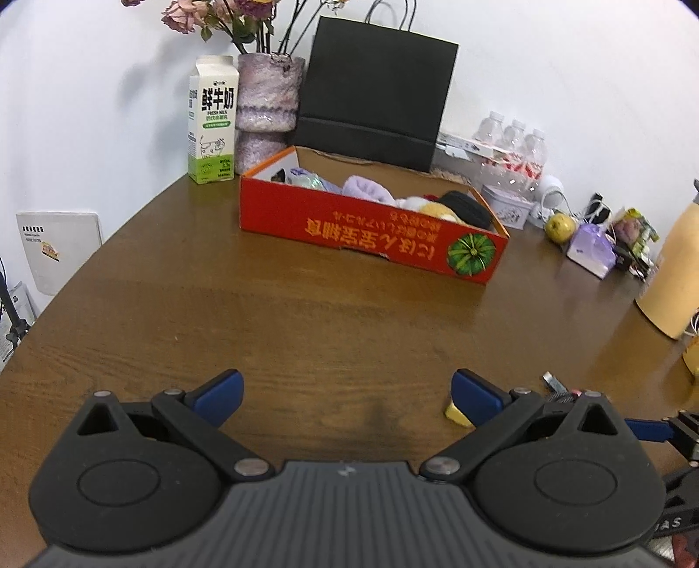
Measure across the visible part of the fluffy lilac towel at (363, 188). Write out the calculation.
True size: about 6.4 cm
Opposite edges: (344, 184), (390, 194)
Size in pixels = sqrt((390 - 344)^2 + (194 - 184)^2) = 47 px
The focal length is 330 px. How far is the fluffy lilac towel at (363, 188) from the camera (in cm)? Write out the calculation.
Distance from the camera = focal length * true size / size in pixels = 330 * 6.4 / 47 = 44.9 cm
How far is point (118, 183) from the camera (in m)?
0.64
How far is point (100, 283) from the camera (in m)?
0.26
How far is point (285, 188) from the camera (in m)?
0.35
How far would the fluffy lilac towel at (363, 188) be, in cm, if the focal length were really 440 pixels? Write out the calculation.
Distance from the camera = focal length * true size / size in pixels = 440 * 6.4 / 47 = 59.9 cm
